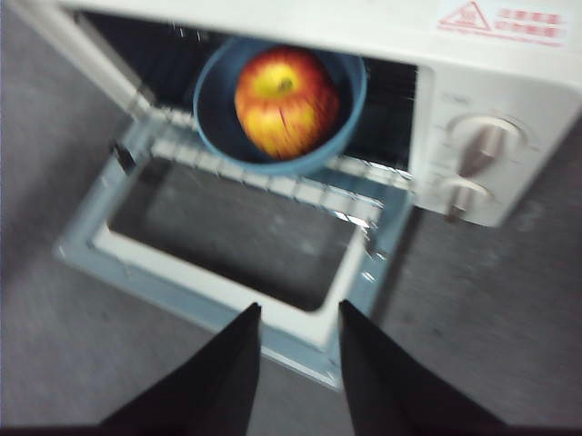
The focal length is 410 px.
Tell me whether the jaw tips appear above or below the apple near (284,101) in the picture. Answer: The jaw tips appear below the apple near (284,101) in the picture.
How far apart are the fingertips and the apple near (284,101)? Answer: About 0.188 m from the apple near (284,101).
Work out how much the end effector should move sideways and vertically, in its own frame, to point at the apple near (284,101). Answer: Move the gripper 0.010 m left and 0.045 m up.
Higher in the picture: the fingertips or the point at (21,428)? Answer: In the picture, the fingertips appear higher than the point at (21,428).
